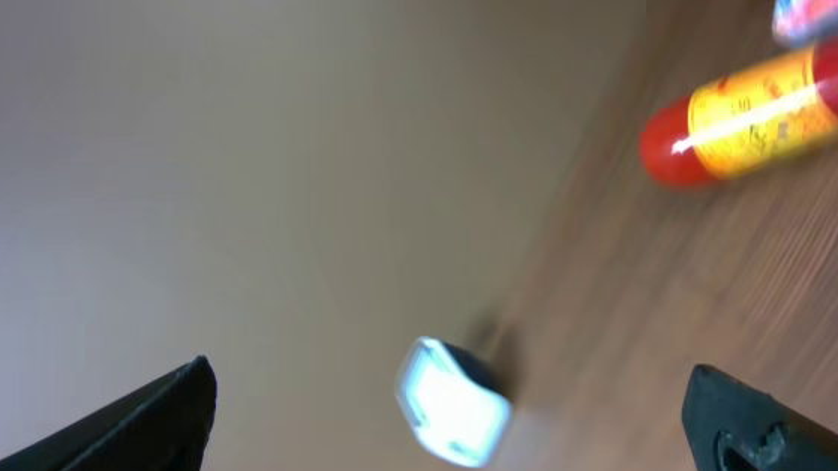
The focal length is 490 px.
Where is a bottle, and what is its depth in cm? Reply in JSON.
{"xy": [829, 90], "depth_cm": 23.7}
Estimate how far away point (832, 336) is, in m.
0.225
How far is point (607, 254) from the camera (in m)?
0.451
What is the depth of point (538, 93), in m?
0.601
